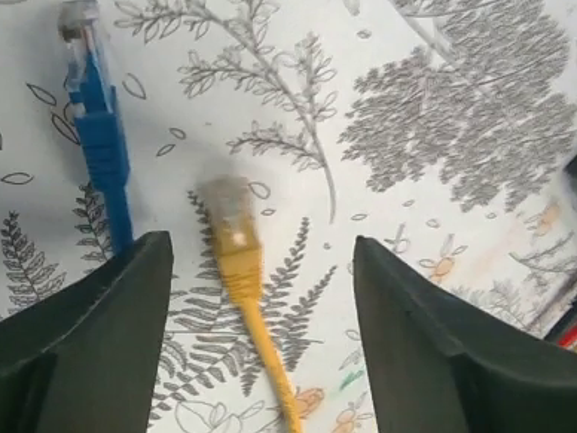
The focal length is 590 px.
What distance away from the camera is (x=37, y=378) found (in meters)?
0.069

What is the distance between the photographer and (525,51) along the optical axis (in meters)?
0.200

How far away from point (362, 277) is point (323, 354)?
0.325 ft

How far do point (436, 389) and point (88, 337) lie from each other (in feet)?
0.167

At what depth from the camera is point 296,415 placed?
0.242 m

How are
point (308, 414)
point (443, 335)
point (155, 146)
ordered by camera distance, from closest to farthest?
point (443, 335)
point (155, 146)
point (308, 414)

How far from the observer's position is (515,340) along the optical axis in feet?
0.280

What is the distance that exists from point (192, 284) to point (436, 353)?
10.9cm

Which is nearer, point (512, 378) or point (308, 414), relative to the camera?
point (512, 378)

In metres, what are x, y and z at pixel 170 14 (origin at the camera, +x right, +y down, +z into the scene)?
(-0.028, -0.048, 0.135)

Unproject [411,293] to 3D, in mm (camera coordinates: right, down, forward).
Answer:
(22, 14, 105)

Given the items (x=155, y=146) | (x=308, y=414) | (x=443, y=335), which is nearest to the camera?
(x=443, y=335)

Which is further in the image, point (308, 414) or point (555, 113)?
point (308, 414)

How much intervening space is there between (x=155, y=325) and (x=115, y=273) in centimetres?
2.7

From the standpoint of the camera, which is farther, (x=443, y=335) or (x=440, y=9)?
(x=440, y=9)

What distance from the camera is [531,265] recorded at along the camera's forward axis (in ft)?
0.914

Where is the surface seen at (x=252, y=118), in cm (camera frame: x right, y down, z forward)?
(-1.0, -2.7, 16.1)

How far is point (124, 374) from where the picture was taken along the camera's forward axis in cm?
10.8

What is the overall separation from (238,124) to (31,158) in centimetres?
5.4

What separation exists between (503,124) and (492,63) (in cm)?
2.6

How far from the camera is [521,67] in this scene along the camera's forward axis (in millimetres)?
203

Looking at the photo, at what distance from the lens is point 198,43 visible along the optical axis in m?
0.143

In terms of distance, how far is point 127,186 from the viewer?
0.493 feet
